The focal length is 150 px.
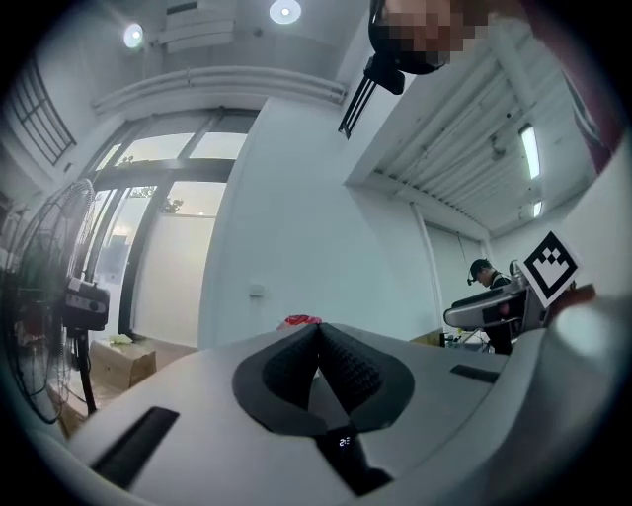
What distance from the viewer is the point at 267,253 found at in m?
1.109

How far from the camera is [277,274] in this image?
3.554 ft

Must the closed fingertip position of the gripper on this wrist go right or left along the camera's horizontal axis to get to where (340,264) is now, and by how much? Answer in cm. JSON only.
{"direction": "right", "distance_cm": 20.3}

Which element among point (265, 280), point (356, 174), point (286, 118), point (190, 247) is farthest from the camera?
point (286, 118)

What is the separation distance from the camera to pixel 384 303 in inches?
49.92

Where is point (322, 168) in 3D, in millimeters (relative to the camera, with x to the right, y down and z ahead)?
(80, -971, 1612)

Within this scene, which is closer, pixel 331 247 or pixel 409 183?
pixel 331 247

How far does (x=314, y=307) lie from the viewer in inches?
42.44

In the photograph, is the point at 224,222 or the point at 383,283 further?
the point at 383,283

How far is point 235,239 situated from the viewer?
1070 millimetres

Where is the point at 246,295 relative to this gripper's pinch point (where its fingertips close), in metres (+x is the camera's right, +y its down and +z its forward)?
(-0.492, 0.252, 0.858)

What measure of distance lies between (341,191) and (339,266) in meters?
0.858

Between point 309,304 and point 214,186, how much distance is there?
5.737 ft

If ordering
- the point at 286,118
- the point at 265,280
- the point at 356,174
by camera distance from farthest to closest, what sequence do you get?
the point at 286,118 > the point at 356,174 > the point at 265,280

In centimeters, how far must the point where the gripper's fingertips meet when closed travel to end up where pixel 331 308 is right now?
108.2

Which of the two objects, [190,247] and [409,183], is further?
[409,183]

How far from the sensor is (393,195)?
1802mm

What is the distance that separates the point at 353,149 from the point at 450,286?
8.219ft

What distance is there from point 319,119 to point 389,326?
3182mm

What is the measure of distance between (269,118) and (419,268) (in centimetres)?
294.0

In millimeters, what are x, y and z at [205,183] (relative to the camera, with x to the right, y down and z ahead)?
(-1367, -850, 1522)

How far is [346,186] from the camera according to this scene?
162.1cm

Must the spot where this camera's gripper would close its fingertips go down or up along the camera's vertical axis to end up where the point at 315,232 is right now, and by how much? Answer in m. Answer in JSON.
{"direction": "up", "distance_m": 0.217}

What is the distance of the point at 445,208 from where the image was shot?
221.8cm

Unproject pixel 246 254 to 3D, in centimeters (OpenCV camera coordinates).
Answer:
(-51.8, 2.3, 105.9)

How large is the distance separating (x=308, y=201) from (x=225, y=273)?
0.957 metres

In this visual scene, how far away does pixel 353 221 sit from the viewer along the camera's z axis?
4.809 feet
